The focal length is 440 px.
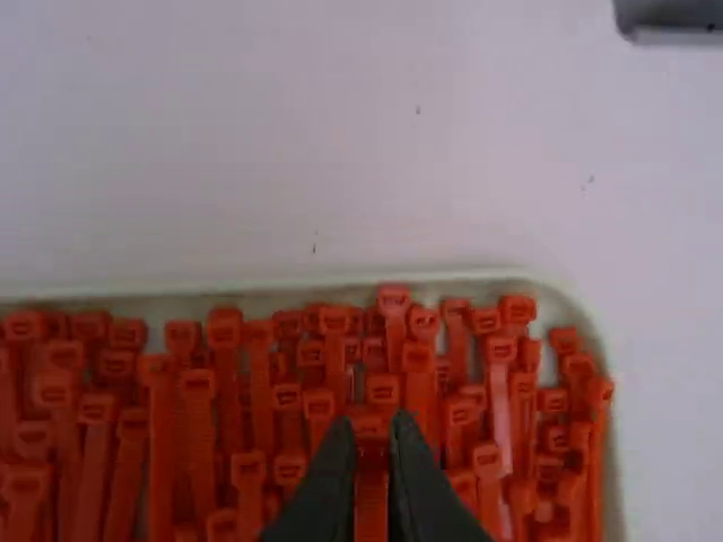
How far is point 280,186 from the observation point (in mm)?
147

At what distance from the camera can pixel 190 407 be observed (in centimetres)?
12.2

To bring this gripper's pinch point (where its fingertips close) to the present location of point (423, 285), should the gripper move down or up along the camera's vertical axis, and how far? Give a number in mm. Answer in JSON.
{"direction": "up", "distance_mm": 31}

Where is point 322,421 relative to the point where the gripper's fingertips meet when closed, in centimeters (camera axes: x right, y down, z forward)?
(-1.4, 0.7, 3.1)

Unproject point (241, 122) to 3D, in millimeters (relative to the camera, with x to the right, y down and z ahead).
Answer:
(-44, -51, 148)

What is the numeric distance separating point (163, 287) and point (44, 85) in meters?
0.078

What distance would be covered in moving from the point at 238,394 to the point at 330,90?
10.6 centimetres

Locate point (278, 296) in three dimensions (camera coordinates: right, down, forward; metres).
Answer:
(-0.028, 0.006, 0.135)

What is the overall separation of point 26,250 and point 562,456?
0.178 meters

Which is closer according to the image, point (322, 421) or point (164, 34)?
point (322, 421)

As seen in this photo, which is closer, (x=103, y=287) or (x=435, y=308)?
(x=103, y=287)

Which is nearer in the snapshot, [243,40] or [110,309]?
[110,309]

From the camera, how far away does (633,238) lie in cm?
16.7

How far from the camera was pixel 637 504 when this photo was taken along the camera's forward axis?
0.506 feet

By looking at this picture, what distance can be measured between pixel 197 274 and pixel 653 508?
0.579ft

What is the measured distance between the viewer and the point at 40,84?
13.8 cm

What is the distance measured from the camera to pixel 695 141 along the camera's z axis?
17.6cm

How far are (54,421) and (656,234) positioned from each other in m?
0.209

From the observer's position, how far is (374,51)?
6.24 inches

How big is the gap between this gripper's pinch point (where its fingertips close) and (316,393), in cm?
3.5

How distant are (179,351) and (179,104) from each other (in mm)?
81

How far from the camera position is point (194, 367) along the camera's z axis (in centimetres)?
12.7

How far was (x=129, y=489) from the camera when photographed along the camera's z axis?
0.120 meters

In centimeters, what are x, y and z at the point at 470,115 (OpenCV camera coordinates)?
(3.7, -5.9, 16.2)

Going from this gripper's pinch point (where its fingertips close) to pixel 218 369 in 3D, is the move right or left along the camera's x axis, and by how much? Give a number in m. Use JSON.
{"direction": "left", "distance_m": 0.044}
